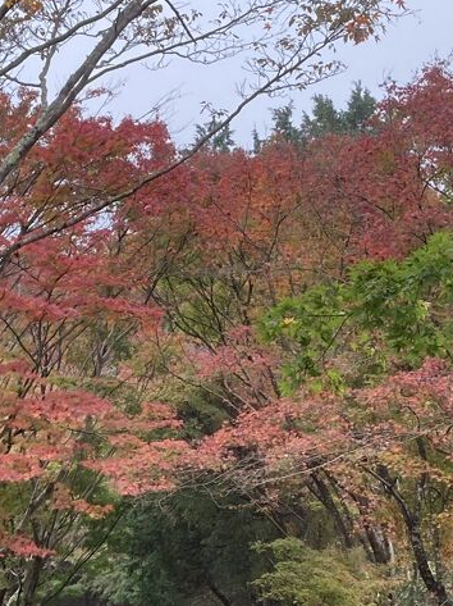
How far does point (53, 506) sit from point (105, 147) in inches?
199

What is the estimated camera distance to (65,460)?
971 centimetres

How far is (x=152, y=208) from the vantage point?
11.1 meters

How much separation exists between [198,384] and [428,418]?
6255mm

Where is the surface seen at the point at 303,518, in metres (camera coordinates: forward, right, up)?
(15.17, 1.60, -4.43)

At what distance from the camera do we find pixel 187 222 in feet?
38.8

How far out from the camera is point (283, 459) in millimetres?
9282

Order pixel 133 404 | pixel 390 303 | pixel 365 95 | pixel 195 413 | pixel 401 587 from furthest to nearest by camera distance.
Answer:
pixel 365 95 → pixel 195 413 → pixel 133 404 → pixel 401 587 → pixel 390 303

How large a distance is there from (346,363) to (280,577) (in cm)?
397

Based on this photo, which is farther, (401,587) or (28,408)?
(401,587)

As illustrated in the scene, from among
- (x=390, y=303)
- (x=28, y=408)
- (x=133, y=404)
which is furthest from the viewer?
(x=133, y=404)

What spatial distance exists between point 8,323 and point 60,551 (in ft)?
21.5

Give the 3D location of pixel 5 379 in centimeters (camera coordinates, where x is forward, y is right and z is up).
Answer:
(915, -271, -95)

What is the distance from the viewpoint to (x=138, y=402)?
14132 mm

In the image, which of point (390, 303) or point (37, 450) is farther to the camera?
point (37, 450)

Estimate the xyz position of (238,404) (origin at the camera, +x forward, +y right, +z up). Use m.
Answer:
(14.00, 0.23, -1.91)

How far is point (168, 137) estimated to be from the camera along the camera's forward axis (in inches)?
406

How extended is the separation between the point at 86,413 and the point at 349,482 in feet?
13.1

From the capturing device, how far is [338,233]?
11856 mm

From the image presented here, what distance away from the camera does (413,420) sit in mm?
8399

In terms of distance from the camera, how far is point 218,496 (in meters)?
15.2

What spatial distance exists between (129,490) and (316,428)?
2680 millimetres

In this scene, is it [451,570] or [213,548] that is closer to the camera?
[451,570]
